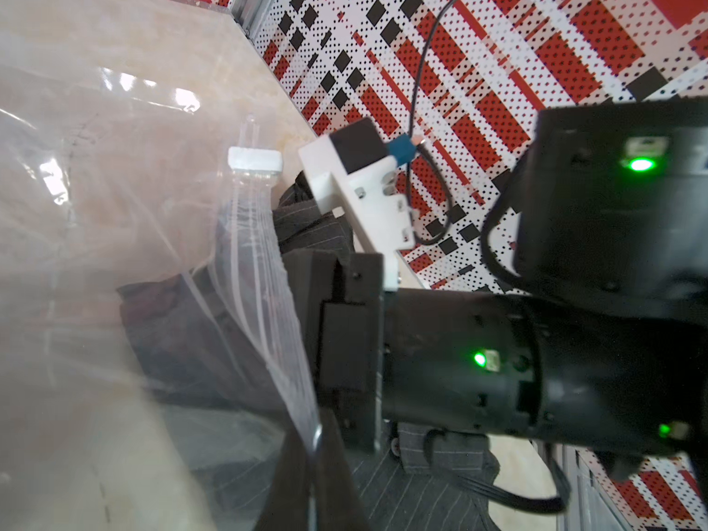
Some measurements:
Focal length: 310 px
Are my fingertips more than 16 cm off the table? No
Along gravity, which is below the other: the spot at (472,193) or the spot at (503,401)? The spot at (472,193)
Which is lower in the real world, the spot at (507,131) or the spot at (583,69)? The spot at (507,131)
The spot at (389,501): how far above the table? 0.0 cm
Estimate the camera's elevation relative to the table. 19.1 cm
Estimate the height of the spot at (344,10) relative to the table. 9.4 cm
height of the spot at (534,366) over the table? 14.4 cm
